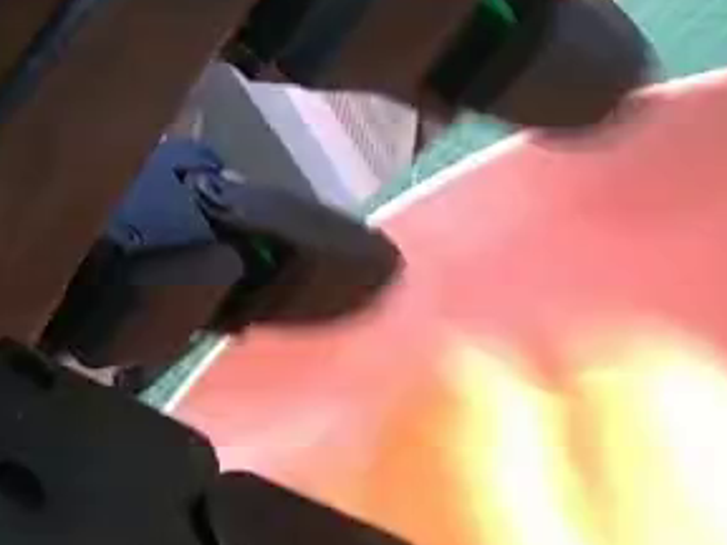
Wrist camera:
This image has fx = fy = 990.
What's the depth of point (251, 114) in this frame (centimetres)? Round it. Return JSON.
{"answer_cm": 155}
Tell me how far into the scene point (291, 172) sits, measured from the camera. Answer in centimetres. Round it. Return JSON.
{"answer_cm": 165}
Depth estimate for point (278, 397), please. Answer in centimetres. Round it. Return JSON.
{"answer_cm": 22}
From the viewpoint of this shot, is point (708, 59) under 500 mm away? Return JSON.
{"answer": true}
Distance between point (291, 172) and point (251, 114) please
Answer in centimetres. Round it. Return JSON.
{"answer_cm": 14}
